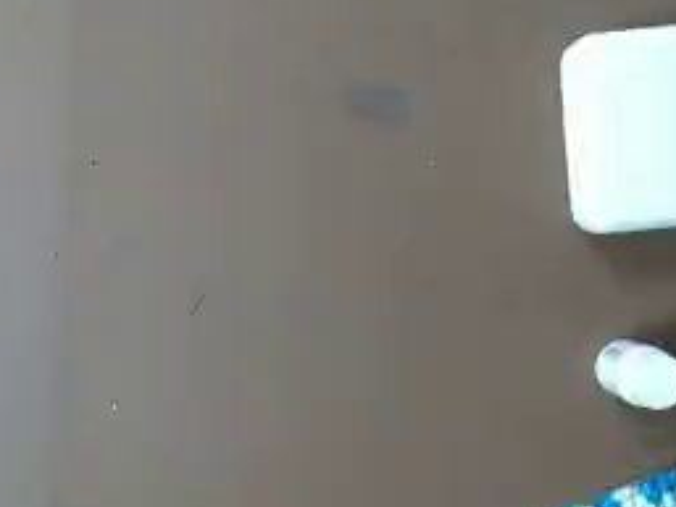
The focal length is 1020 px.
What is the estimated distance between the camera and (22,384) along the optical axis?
57.4 centimetres

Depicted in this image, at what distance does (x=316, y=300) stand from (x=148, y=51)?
170mm

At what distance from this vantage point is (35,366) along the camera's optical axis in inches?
22.63

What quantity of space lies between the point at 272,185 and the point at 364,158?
0.178 ft

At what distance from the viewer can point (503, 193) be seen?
0.593 meters

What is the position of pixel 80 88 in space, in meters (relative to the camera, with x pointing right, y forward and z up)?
(-0.146, 0.573, 0.093)

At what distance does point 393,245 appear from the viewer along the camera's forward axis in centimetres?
58.9

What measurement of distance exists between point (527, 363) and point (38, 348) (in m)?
0.283

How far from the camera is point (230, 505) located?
1.921 ft

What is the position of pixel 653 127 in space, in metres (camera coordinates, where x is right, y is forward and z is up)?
(0.169, 0.565, 0.067)

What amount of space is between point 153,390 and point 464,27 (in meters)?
0.272

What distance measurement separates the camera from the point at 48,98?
571 millimetres

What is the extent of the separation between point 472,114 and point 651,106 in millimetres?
96

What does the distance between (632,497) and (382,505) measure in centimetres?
14.5

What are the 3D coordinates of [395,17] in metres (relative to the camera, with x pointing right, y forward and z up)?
(0.031, 0.586, 0.132)

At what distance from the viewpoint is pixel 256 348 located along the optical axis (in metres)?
0.584

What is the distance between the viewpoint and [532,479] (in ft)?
1.963

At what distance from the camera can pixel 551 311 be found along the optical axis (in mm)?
597
